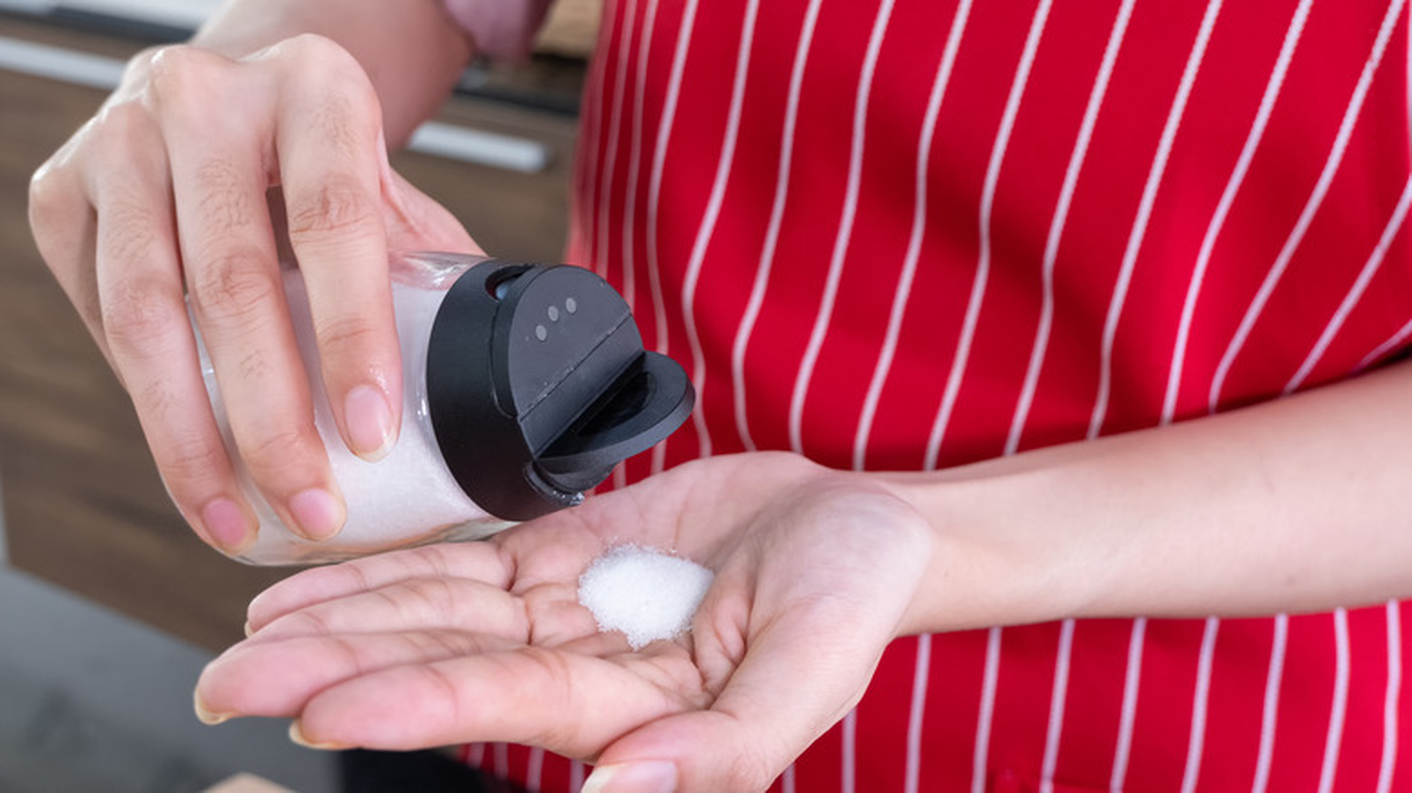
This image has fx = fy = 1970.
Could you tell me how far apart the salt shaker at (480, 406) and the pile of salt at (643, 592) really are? 6.9cm.
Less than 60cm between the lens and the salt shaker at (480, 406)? Yes.
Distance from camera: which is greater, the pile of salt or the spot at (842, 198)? The spot at (842, 198).
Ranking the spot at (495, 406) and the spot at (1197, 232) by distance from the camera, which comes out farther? The spot at (1197, 232).
